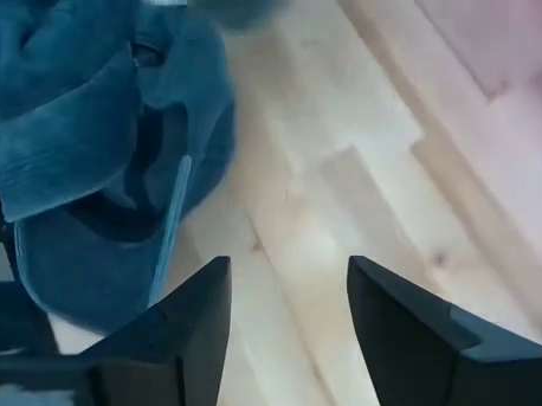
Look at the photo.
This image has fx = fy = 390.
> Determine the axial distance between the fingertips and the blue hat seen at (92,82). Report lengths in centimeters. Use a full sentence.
In the pointing direction, the distance still to close between the jaws and the blue hat seen at (92,82) is 20.2 cm.
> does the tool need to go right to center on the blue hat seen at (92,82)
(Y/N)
N
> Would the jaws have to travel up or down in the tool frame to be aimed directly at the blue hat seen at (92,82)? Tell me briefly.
Go up.
